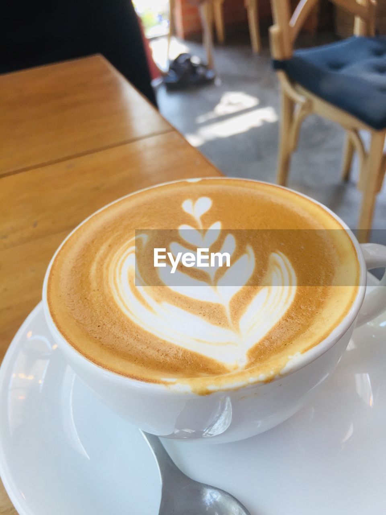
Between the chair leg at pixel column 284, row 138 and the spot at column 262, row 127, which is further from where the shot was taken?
The more distant is the spot at column 262, row 127.
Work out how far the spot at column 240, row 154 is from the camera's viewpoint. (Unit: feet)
Approximately 9.8 ft.
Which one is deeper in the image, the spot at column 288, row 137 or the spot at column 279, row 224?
The spot at column 288, row 137, it's more distant.
